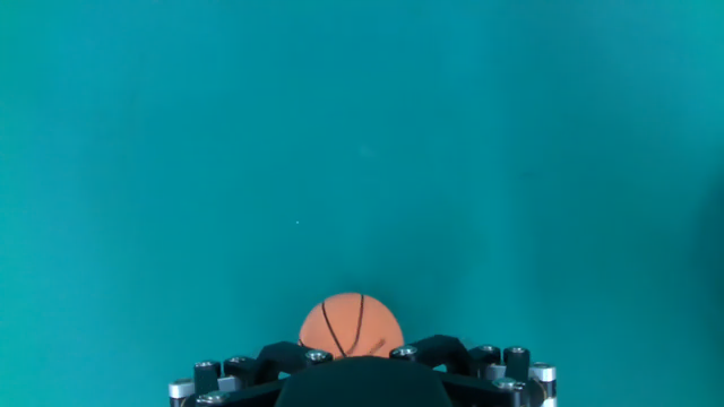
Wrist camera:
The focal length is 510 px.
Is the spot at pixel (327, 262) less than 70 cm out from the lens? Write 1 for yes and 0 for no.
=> 1
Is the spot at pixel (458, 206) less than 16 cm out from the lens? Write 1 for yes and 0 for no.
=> 0
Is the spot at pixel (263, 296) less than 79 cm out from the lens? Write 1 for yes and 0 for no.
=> 1
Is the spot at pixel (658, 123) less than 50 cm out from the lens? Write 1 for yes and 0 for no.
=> 1
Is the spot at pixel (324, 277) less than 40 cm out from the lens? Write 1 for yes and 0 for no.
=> 1
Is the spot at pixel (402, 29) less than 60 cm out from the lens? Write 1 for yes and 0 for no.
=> 1
